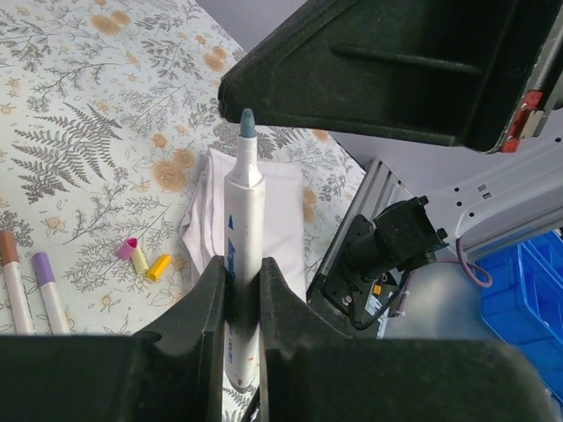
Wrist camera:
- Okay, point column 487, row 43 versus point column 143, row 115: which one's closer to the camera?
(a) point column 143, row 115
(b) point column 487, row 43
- b
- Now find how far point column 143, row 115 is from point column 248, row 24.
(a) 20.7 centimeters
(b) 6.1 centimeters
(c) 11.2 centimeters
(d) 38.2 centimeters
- d
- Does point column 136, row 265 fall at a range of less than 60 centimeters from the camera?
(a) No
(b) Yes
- b
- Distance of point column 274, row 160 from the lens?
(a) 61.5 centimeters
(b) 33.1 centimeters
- a
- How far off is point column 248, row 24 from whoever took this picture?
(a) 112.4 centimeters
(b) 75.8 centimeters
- b
